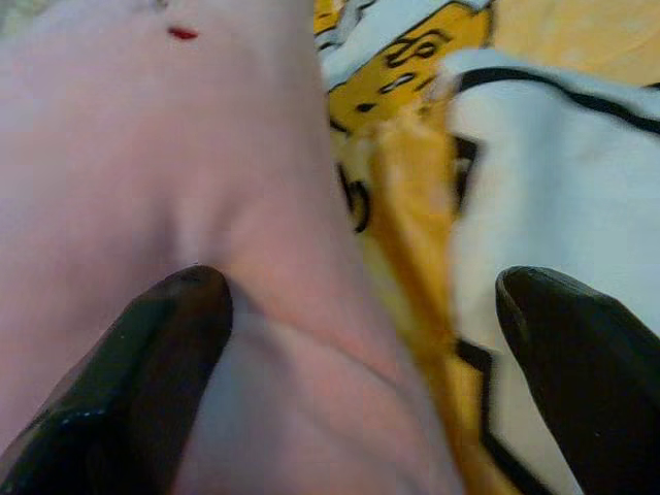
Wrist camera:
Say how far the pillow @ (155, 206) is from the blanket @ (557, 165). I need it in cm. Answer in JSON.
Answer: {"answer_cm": 11.9}
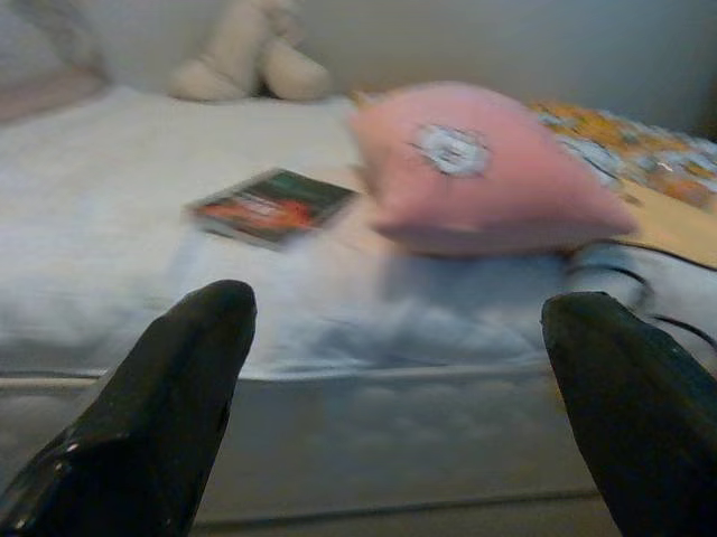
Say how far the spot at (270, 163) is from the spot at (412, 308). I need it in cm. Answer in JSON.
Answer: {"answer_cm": 46.8}
